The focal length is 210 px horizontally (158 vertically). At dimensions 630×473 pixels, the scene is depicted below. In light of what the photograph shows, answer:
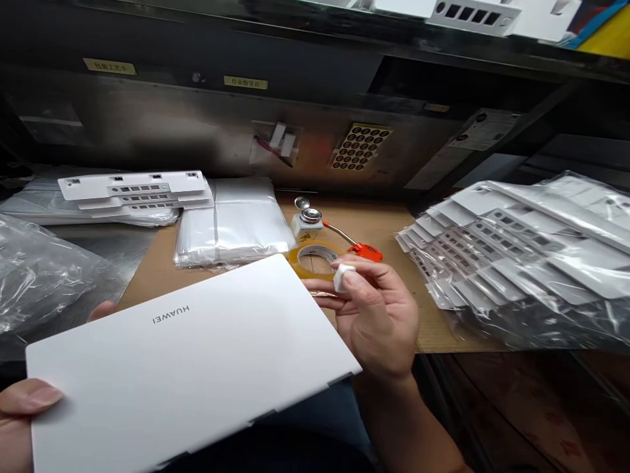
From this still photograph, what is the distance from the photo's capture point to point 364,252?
0.473 meters

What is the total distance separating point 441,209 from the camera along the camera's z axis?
16.43 inches

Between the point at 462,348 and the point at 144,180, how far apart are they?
0.668 meters

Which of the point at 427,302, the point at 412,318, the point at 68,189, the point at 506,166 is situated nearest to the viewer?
the point at 412,318

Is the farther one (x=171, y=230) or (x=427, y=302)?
(x=427, y=302)

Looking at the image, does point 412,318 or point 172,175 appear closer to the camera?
point 412,318

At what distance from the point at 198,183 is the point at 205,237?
0.463 ft

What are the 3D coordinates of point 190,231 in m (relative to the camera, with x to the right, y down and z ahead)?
(-0.242, -0.012, 0.362)

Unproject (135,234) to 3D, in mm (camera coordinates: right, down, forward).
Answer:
(-374, -6, 367)

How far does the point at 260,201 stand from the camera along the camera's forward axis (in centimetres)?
47.2

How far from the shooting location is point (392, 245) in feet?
1.788

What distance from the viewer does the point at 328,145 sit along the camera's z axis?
507 mm

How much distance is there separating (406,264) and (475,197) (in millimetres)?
218

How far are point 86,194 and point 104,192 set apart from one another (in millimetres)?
27

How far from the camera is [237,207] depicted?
0.437m

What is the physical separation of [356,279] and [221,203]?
386 mm

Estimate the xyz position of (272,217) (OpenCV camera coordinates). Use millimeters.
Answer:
(-97, -56, 448)

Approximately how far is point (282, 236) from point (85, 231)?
0.415 m

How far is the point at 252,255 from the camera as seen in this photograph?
0.373 m

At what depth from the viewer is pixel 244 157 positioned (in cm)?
52.5

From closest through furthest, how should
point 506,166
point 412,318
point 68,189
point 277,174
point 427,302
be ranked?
1. point 412,318
2. point 68,189
3. point 427,302
4. point 277,174
5. point 506,166

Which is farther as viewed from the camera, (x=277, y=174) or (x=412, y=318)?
(x=277, y=174)

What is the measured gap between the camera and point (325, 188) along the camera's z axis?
62.8 centimetres
